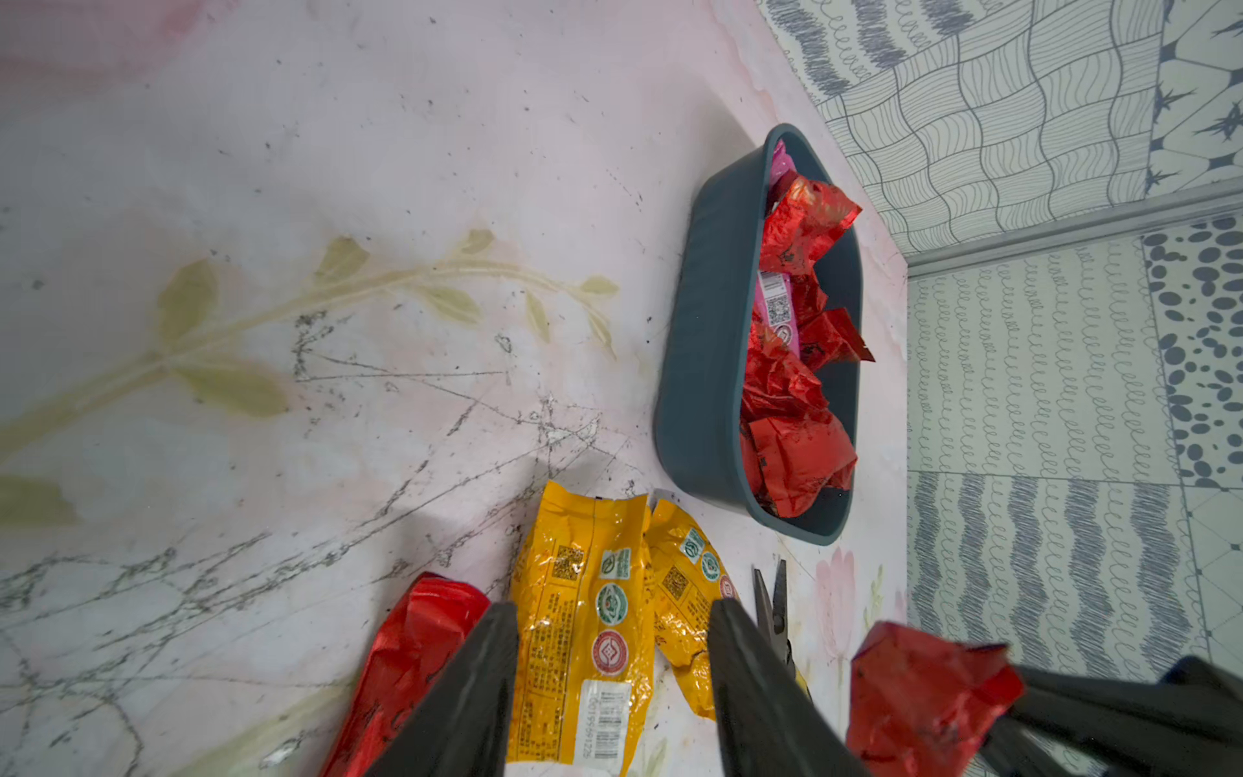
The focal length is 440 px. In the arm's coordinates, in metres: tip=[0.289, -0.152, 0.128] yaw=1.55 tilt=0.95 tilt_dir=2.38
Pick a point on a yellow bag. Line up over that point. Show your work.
Yellow bag: pixel (586, 606)
Where the gripper would land: (424, 552)
Gap right in the picture ≈ 0.058 m
Gap up in the picture ≈ -0.024 m
Picture right, in the arm's axes = (cos(yaw), sin(yaw)) = (cos(1.55), sin(1.55)) = (0.021, 1.000)
Picture up, in the arm's axes = (-sin(yaw), cos(yaw)) = (-1.000, 0.021)
Move = gap right · picture right + gap up · picture up = 0.058 · (0.021, 1.000) + (-0.024) · (-1.000, 0.021) = (0.025, 0.057) m
Goal = tip + move = (0.289, -0.152) + (0.025, 0.057) = (0.314, -0.095) m
Length of the move = √(0.025² + 0.057²) = 0.062 m
Lined up before moving (within 0.02 m)? 0.062 ≥ 0.02, so no
